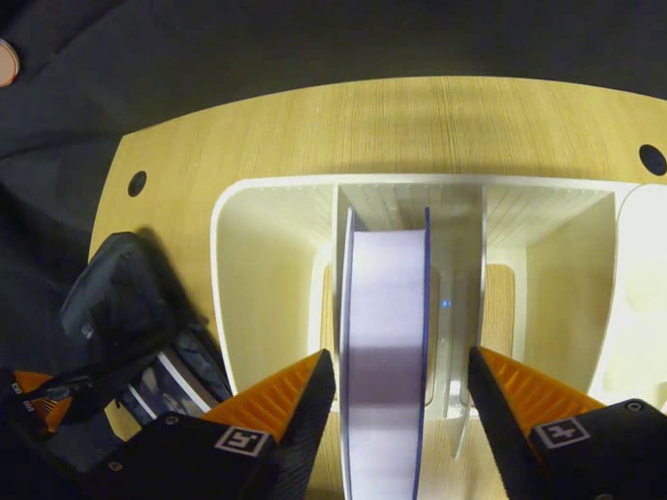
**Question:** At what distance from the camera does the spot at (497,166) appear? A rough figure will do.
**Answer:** 29 centimetres

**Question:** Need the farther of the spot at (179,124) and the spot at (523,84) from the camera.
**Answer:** The spot at (179,124)

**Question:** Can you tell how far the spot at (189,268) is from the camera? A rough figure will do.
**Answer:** 41 centimetres

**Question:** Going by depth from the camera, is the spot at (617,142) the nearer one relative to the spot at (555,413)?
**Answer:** No

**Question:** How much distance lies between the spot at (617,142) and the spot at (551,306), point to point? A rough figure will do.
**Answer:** 26 centimetres

